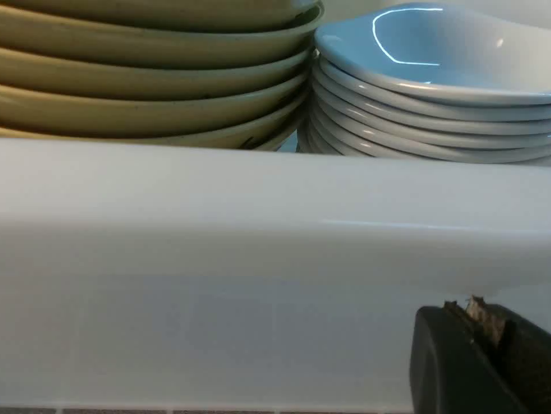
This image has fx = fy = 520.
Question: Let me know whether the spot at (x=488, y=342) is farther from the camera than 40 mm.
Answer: Yes

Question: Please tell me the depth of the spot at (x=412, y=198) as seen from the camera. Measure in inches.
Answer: The camera is 5.2 in from the spot at (x=412, y=198).

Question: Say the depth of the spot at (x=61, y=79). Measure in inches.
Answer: 6.9 in or so.

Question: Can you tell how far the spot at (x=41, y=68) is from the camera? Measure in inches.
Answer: 6.8 in.

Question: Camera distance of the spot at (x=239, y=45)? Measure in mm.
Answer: 189 mm.

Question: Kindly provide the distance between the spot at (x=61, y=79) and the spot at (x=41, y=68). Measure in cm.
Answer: About 0.7 cm apart.

